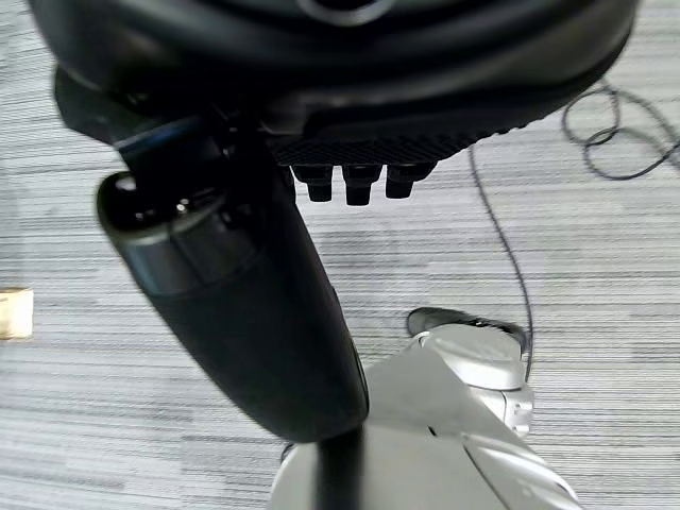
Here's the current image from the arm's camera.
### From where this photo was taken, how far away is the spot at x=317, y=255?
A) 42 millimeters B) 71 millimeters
B

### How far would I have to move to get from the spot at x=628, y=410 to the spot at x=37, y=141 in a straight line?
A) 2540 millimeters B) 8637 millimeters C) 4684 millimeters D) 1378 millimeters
D

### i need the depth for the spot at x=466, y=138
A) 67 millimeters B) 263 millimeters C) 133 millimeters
A

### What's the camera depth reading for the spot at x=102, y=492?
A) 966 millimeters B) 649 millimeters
B

